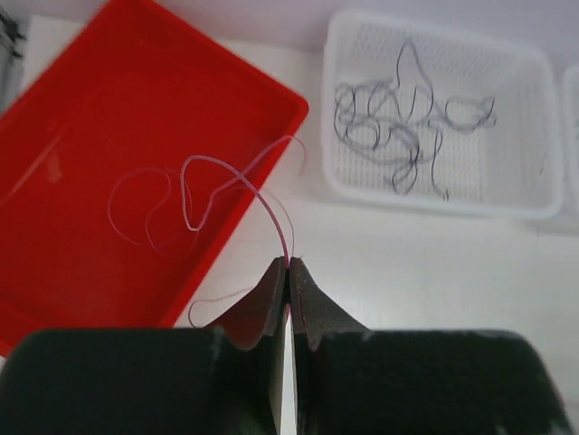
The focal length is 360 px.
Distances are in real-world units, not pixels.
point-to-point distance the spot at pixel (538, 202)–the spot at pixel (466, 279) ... 151 mm
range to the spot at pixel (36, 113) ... 428 mm
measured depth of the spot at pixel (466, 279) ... 554 mm
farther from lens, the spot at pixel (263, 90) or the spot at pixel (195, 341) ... the spot at pixel (263, 90)
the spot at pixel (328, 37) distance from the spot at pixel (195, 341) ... 509 mm
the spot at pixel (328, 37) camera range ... 469 mm
